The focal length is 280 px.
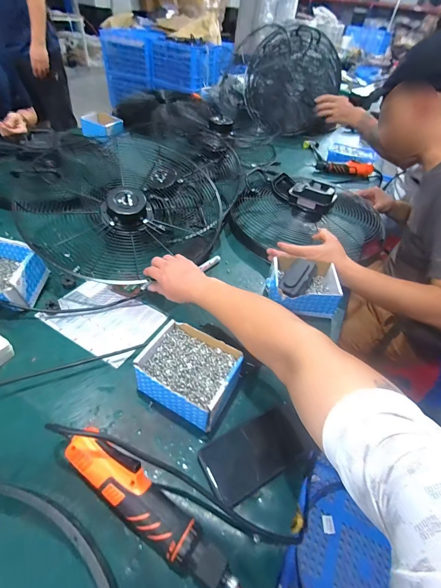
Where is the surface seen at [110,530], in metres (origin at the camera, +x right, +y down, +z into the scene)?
(-0.128, 0.273, 0.335)

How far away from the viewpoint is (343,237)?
82.5 centimetres

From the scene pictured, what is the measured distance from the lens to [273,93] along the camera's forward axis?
5.165 ft

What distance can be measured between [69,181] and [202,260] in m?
0.505

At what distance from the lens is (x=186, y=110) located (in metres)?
1.325

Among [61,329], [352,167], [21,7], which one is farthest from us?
[21,7]

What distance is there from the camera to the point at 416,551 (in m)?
0.173

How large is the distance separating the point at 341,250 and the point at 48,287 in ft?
2.153

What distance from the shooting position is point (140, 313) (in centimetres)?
58.1

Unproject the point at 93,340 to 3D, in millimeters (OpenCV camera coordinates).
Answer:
(-230, 84, 517)

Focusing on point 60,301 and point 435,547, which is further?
point 60,301

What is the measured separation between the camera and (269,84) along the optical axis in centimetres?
154.6

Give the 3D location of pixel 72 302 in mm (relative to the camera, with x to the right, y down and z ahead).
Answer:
(-302, 17, 577)

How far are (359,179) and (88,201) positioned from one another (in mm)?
1078

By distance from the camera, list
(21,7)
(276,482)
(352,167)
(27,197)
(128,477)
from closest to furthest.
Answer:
1. (128,477)
2. (276,482)
3. (27,197)
4. (352,167)
5. (21,7)

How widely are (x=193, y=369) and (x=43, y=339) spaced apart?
287 mm

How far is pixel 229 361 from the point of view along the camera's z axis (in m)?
0.444

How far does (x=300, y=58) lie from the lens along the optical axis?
1.506 meters

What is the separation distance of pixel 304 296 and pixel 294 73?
1.555 metres

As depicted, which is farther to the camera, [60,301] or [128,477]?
[60,301]

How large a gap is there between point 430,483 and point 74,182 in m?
0.999

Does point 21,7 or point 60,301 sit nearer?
point 60,301

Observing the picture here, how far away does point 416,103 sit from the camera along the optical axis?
26.16 inches
